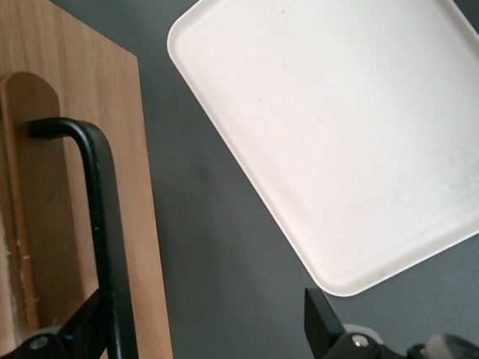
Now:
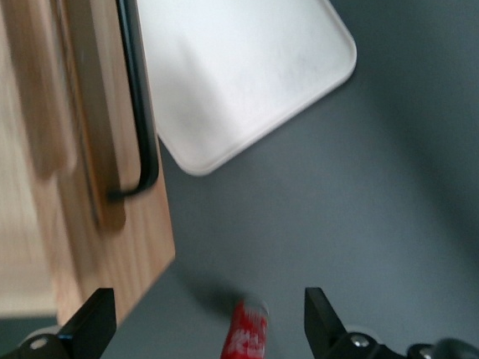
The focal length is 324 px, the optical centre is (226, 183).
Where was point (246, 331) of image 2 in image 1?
out of view
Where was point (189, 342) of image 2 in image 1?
out of view
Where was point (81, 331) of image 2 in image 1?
on the gripper
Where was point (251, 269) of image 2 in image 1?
out of view
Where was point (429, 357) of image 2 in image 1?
on the gripper
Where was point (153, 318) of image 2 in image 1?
out of view
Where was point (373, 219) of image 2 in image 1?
out of view
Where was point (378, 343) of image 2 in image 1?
on the gripper
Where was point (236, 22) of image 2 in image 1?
[395, 120]
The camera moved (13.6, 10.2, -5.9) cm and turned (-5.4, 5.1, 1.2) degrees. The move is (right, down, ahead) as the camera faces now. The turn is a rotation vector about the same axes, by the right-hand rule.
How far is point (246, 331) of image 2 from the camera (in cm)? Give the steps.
Match in image 1: out of view, so can't triangulate
Depth ≈ 39.6 cm
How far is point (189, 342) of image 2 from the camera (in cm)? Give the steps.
Match in image 1: out of view, so can't triangulate
Depth ≈ 50.7 cm
